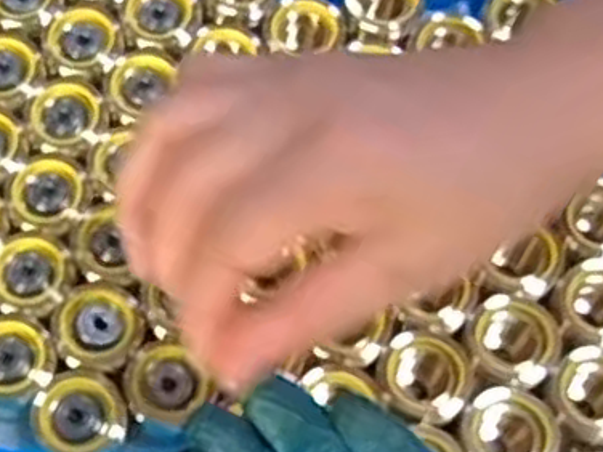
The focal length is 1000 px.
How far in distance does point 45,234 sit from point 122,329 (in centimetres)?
4.6

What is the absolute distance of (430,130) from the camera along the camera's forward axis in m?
0.251

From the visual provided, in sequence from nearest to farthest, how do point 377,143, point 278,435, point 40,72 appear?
point 377,143
point 278,435
point 40,72

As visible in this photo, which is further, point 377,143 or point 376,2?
point 376,2

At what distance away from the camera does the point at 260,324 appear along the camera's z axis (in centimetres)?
26.3

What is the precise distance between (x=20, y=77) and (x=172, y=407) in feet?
0.482

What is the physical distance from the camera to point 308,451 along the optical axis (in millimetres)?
276

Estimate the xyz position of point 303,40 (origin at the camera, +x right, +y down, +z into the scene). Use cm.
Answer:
(0.0, -7.3, 40.1)

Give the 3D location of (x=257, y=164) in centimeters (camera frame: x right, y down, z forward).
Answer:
(-1.1, -1.5, 25.1)

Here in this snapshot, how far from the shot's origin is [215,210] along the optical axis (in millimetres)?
253

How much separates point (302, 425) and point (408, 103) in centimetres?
9.2

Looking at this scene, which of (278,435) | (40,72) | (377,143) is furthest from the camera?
(40,72)

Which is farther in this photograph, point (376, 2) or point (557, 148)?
point (376, 2)

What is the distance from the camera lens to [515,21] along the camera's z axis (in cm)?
41.3

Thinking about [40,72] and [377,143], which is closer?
[377,143]

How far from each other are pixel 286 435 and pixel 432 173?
0.082 meters

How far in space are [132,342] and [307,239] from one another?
11.2 centimetres

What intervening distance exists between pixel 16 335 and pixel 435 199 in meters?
0.159

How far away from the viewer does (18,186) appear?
0.349 m

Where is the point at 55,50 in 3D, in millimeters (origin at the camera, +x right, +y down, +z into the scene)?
(-93, -67, 376)

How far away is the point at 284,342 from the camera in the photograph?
0.267 metres

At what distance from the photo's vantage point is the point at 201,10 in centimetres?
39.6

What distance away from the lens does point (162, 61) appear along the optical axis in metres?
0.381
